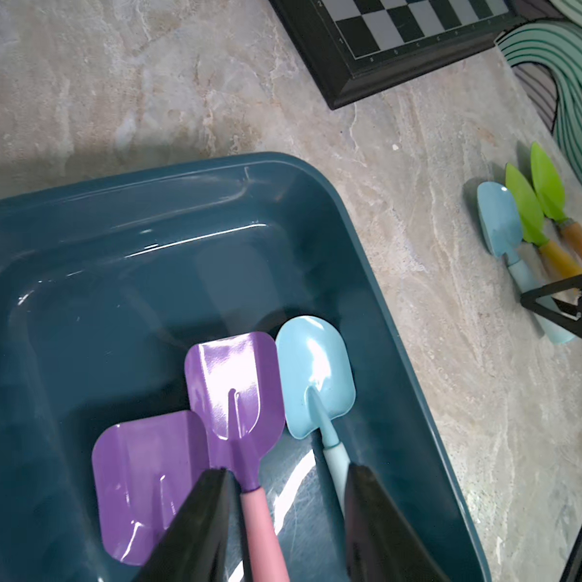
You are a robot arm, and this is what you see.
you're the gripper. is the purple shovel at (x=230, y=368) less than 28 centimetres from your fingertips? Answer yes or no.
yes
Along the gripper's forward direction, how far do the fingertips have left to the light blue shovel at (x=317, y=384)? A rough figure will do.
Along where the gripper points, the separation between its tips and the light blue shovel at (x=317, y=384) is 14 centimetres.
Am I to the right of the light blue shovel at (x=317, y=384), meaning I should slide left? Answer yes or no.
no
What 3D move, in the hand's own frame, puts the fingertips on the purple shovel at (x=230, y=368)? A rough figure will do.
The fingertips will meet the purple shovel at (x=230, y=368) after a gripper-frame move of 4 centimetres to the left, 6 centimetres down and 11 centimetres forward.
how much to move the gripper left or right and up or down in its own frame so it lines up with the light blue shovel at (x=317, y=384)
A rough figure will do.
The in-plane displacement from the gripper axis to the light blue shovel at (x=317, y=384) amounts to 3 centimetres to the right and 9 centimetres down.
